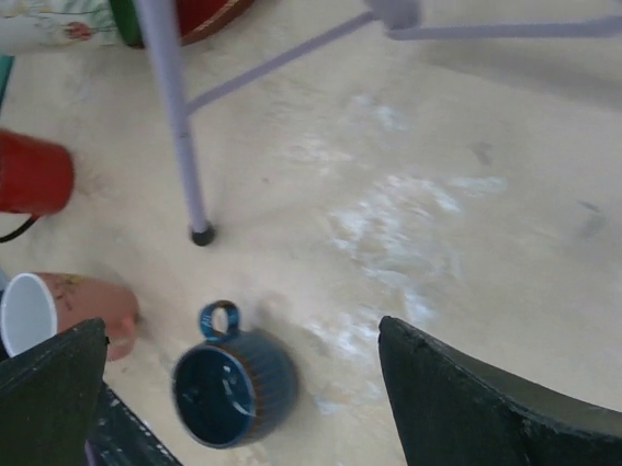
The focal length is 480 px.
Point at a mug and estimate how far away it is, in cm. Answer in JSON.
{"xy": [219, 402], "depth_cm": 38.3}
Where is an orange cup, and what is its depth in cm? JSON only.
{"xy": [52, 300], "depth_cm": 38.0}
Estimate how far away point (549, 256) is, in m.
0.274
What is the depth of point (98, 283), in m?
0.440
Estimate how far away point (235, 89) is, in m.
0.398
